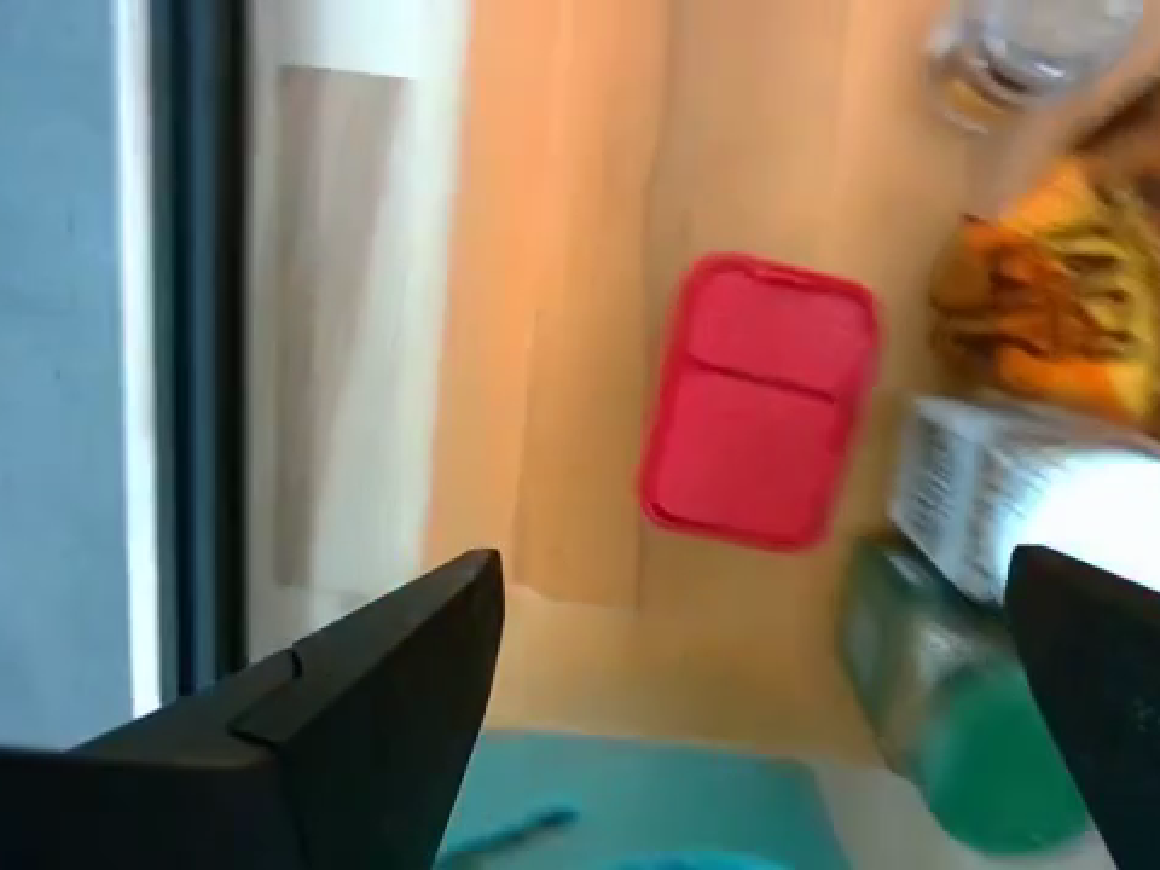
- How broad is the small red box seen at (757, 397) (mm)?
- I'd say 46 mm.
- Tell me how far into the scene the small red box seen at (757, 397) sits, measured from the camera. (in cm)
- 18 cm.
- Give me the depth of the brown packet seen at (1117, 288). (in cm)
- I'd say 18 cm.
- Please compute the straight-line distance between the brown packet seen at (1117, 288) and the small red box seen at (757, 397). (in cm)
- Roughly 9 cm.
